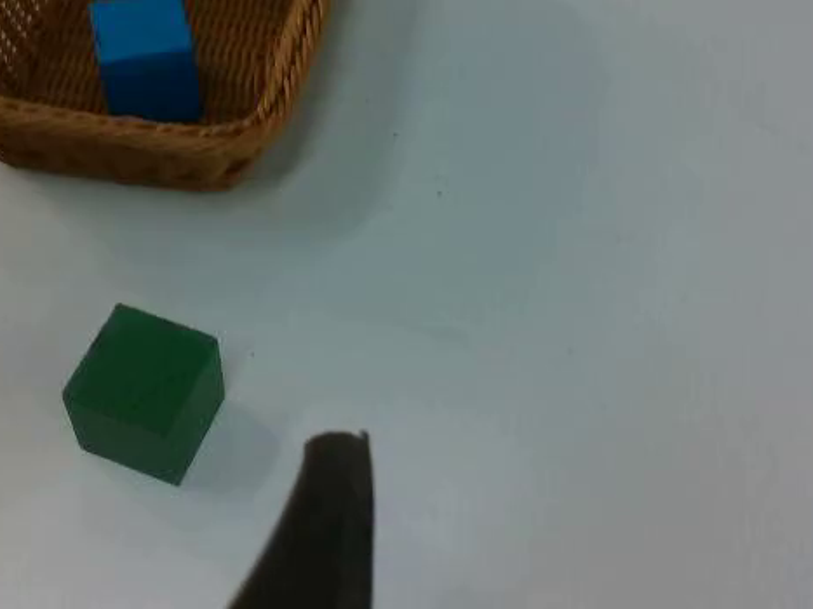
Comparing the real sizes of the green cube at pixel column 145, row 390 and the wicker basket at pixel column 2, row 65, the larger is the wicker basket.
In this photo, the way the wicker basket at pixel column 2, row 65 must go, left or right, to reach the green cube at pixel column 145, row 390 is right.
The horizontal direction the blue cube at pixel column 141, row 30 must move in the image to reach the wicker basket at pixel column 2, row 65 is left.
The way the green cube at pixel column 145, row 390 must go, vertically in the frame, to land at the blue cube at pixel column 141, row 30 is up.
